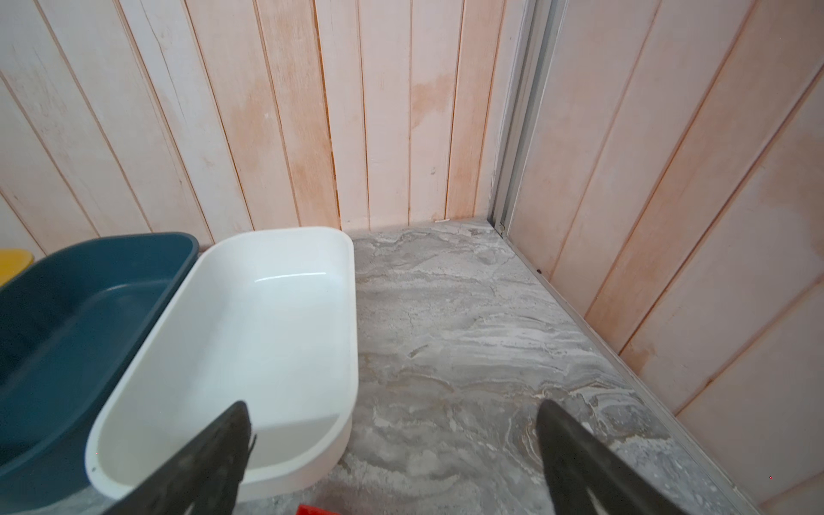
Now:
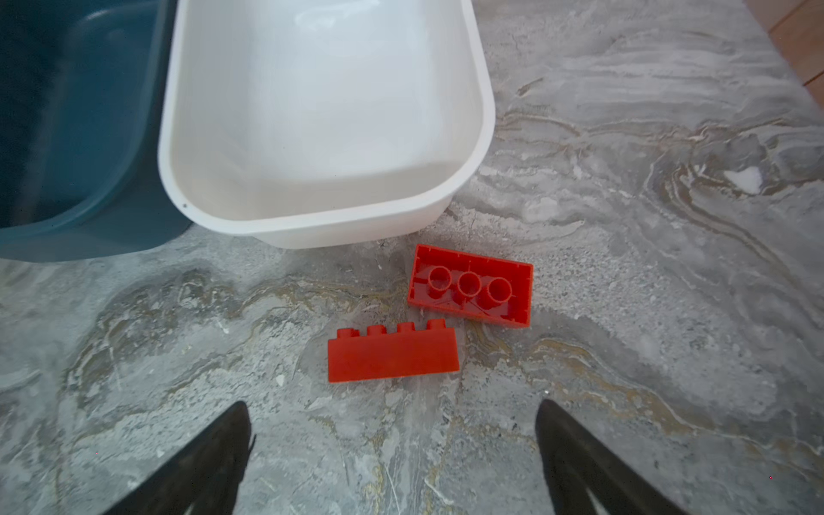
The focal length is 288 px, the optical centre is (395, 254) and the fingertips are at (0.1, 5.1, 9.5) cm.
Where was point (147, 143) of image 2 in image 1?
[96, 405]
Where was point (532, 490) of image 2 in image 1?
out of view
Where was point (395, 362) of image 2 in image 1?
out of view
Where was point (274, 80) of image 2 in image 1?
[229, 339]
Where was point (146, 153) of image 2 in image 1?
[90, 413]
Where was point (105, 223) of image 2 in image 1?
[24, 478]
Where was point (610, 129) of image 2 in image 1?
[476, 387]
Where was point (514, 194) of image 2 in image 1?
[401, 446]
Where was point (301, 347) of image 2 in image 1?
out of view
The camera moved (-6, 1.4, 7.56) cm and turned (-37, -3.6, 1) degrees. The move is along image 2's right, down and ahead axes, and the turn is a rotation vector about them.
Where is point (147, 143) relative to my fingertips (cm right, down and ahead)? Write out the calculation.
Same point in image 1: (96, 405)
Lens distortion: small, but non-square pixels can throw off triangulation
Depth ~ 15.0 cm
Right of the camera ~ -12.9 cm
Down from the camera ~ -5.4 cm
Offset = (right, down, depth) - fingertips = (-12.9, -5.4, 15.0) - (0.1, 5.1, 9.5) = (-13.0, -10.5, 5.5) cm
Between the fingers? no
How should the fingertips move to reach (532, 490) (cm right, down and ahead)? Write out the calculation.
Same point in image 1: out of view, so can't triangulate
Depth ~ 15.2 cm
Right of the camera ~ 7.3 cm
Down from the camera ~ 11.7 cm
Offset = (right, down, depth) - fingertips = (7.3, 11.7, 15.2) - (0.1, 5.1, 9.5) = (7.2, 6.6, 5.7) cm
Between the fingers? no
